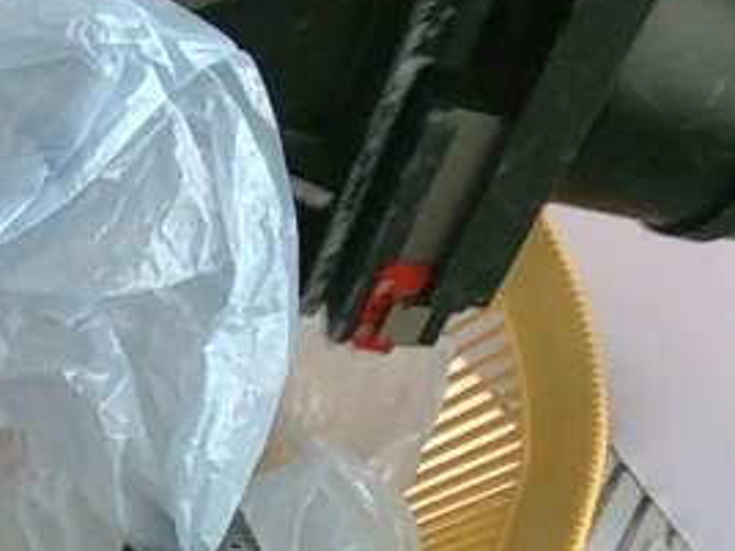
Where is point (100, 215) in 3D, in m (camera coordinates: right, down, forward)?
(-0.027, -0.006, 0.119)

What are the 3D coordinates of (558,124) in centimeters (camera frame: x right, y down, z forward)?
(2.6, -2.1, 17.7)

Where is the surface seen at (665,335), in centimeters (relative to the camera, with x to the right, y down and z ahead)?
(19.1, 4.1, 81.2)

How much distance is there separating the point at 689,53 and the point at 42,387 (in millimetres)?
114

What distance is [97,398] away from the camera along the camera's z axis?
0.115 metres

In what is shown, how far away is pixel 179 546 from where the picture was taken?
0.118 metres

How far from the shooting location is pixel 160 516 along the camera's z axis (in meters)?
0.115

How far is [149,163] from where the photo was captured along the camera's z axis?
0.394ft

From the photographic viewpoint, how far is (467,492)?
0.946 feet

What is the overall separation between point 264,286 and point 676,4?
0.094 m

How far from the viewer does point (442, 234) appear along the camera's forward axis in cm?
19.1

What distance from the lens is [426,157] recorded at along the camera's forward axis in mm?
181

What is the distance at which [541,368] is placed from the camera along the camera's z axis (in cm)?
29.7

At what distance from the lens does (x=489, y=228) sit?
0.188 m

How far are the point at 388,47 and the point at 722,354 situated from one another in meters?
0.664
